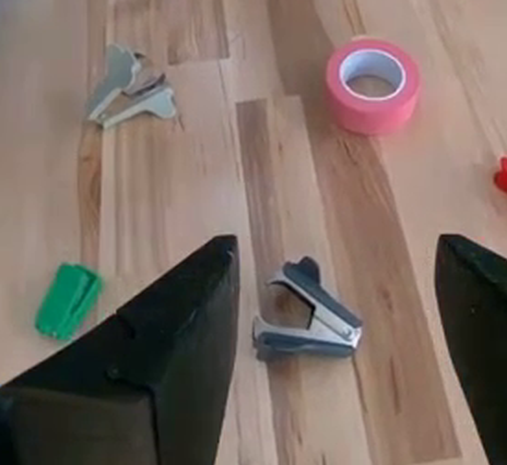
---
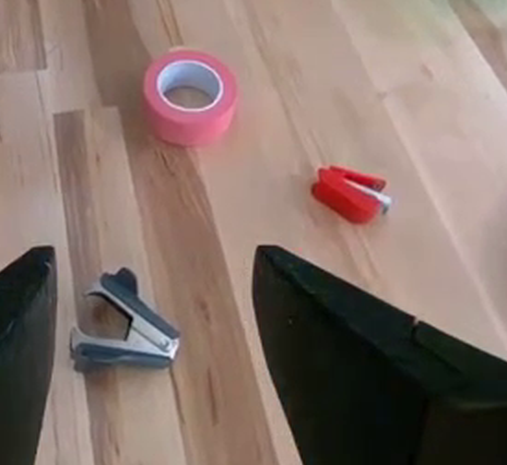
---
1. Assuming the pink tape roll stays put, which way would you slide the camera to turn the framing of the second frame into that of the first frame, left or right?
Left
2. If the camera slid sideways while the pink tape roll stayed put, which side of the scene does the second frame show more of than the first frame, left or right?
Right
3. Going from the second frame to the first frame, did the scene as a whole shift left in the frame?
No
